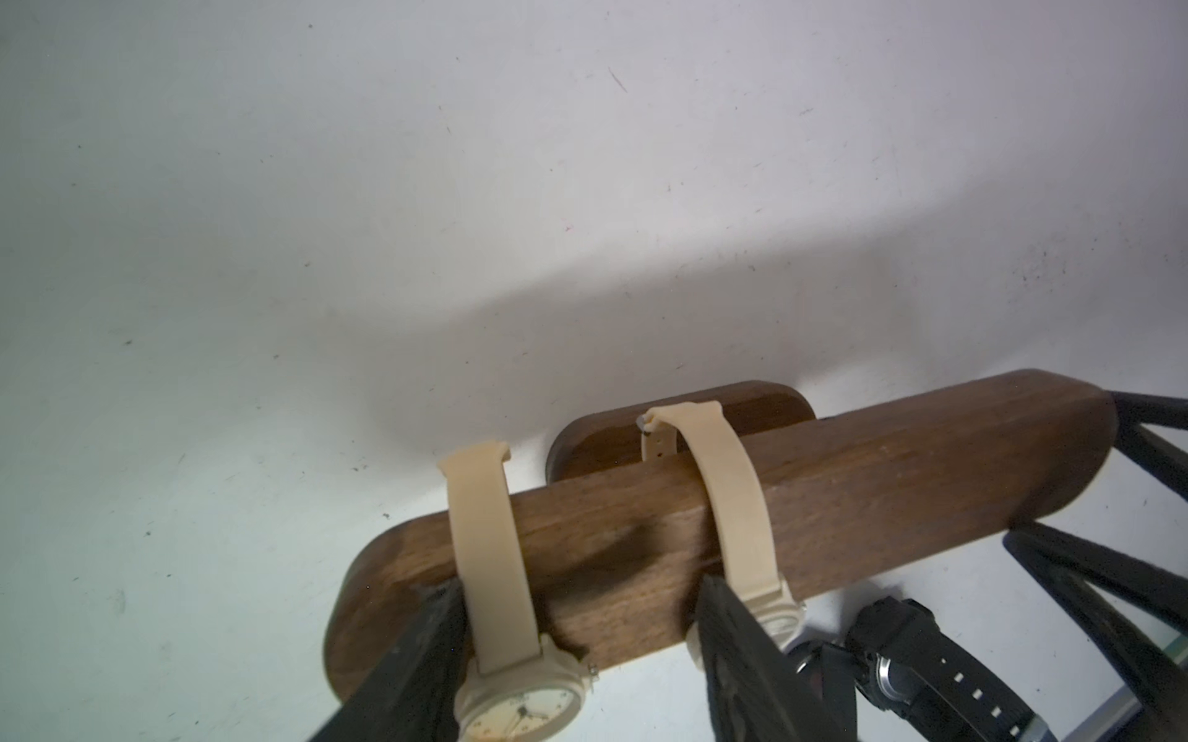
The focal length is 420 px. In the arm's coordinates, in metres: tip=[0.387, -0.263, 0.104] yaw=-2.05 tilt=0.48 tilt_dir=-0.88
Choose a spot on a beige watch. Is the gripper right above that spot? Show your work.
Beige watch: pixel (495, 579)
Going straight down, the gripper lands at: (585, 595)
Error right in the picture ≈ -0.020 m
Error up in the picture ≈ 0.009 m
Picture right, in the arm's axes = (cos(yaw), sin(yaw)) = (cos(-2.05), sin(-2.05)) = (-0.461, -0.887)
Picture up, in the arm's axes = (-sin(yaw), cos(yaw)) = (0.887, -0.461)
Move = error right × picture right + error up × picture up = -0.020 × (-0.461, -0.887) + 0.009 × (0.887, -0.461) = (0.017, 0.014) m
Goal = tip + move = (0.387, -0.263) + (0.017, 0.014) = (0.404, -0.249) m
Distance to move = √(0.017² + 0.014²) = 0.022 m
Lined up (within 0.02 m)? 0.022 ≥ 0.02, so no
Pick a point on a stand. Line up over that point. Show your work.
Stand: pixel (836, 501)
Going straight down, the gripper lands at: (585, 595)
Error right in the picture ≈ 0.070 m
Error up in the picture ≈ 0.015 m
Picture right, in the arm's axes = (cos(yaw), sin(yaw)) = (cos(-2.05), sin(-2.05)) = (-0.461, -0.887)
Picture up, in the arm's axes = (-sin(yaw), cos(yaw)) = (0.887, -0.461)
Move = error right × picture right + error up × picture up = 0.070 × (-0.461, -0.887) + 0.015 × (0.887, -0.461) = (-0.019, -0.069) m
Goal = tip + move = (0.387, -0.263) + (-0.019, -0.069) = (0.368, -0.332) m
Distance to move = √((-0.019)² + (-0.069)²) = 0.072 m
Lined up before the move (within 0.02 m)? 0.072 ≥ 0.02, so no
